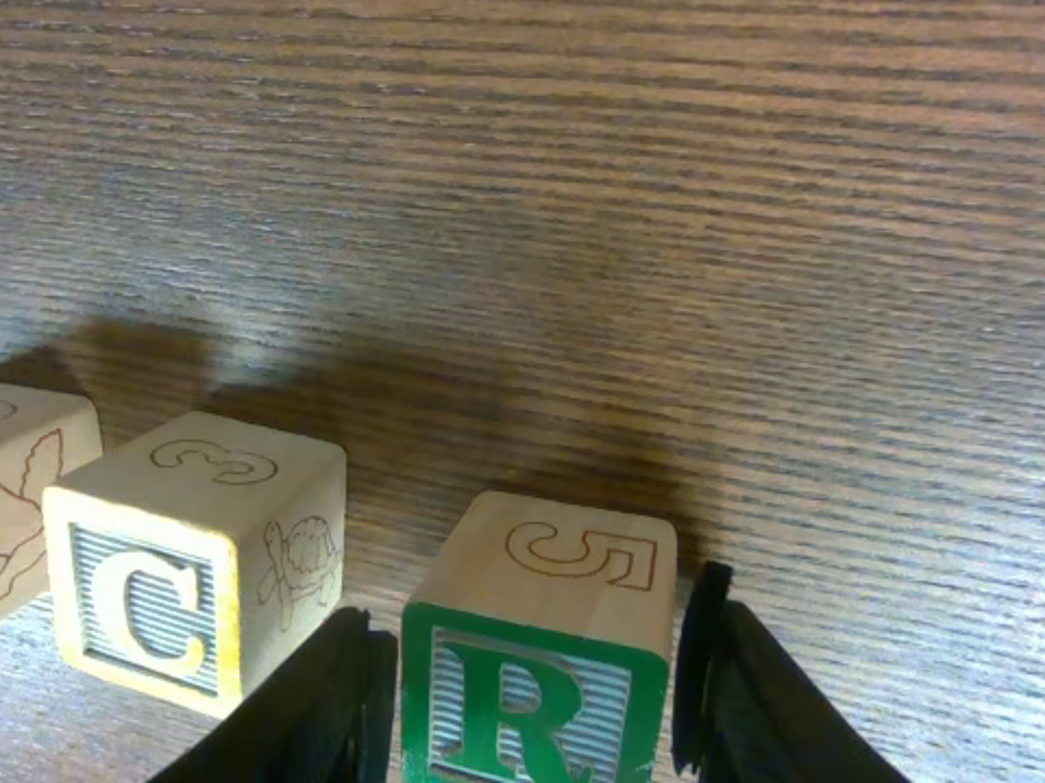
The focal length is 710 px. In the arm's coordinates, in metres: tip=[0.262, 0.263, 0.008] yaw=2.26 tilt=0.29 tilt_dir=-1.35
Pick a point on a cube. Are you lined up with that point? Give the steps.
Cube: pixel (541, 605)
Going straight down, the gripper lands at: (493, 648)
Gap right in the picture ≈ 0.008 m
Gap up in the picture ≈ 0.013 m
Picture right, in the arm's axes = (cos(yaw), sin(yaw)) = (cos(2.26), sin(2.26)) = (-0.636, 0.772)
Picture up, in the arm's axes = (-sin(yaw), cos(yaw)) = (-0.772, -0.636)
Move = gap right * picture right + gap up * picture up = 0.008 * (-0.636, 0.772) + 0.013 * (-0.772, -0.636) = (-0.015, -0.002) m
Target = tip + move = (0.262, 0.263) + (-0.015, -0.002) = (0.247, 0.261) m
Length of the move = sqrt((-0.015)^2 + (-0.002)^2) = 0.015 m
Lined up (within 0.02 m)? 0.015 < 0.02, so yes
